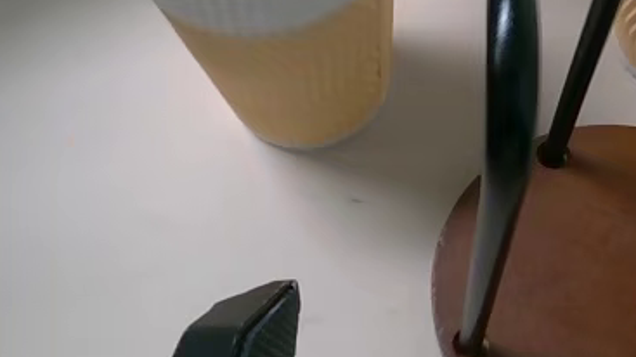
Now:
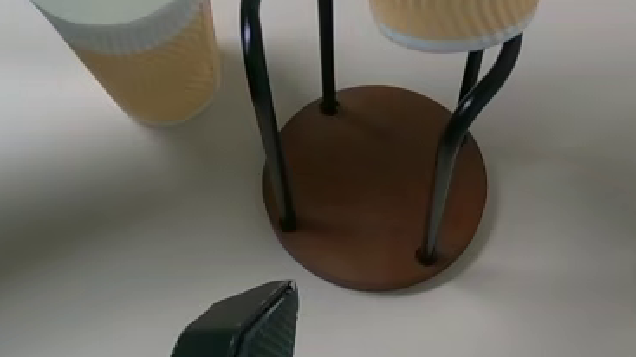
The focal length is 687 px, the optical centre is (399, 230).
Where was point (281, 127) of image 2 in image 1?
[474, 175]
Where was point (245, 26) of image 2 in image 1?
out of view
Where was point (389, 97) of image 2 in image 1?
out of view
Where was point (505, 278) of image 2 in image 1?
out of view
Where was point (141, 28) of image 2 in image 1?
out of view
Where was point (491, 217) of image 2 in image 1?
out of view
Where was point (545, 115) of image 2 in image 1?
out of view
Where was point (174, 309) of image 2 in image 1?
out of view
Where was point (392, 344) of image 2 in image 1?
out of view
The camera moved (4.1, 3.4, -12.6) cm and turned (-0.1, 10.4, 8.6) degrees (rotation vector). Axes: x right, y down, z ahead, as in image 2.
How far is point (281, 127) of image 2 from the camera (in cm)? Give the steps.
Same point in image 1: (474, 175)
Lens distortion: small
Without the rotation = (474, 175) rotated by (0.1, -10.4, -8.6) degrees = (340, 173)
Disparity in x = 340 - 281 = 59 px
Pixels from centre = 340 - 399 = -59 px
Depth = (focal length × move right - pixels from centre × move ahead) / disparity = (687 × 4.1 - (-59) × (-12.6)) / 59 = (2816.7 - 743.4) / 59 = 2073.3 / 59 = 35.1 cm
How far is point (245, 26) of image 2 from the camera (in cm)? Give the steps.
Same point in image 1: out of view, so can't triangulate
Estimated depth ≈ 22.0 cm
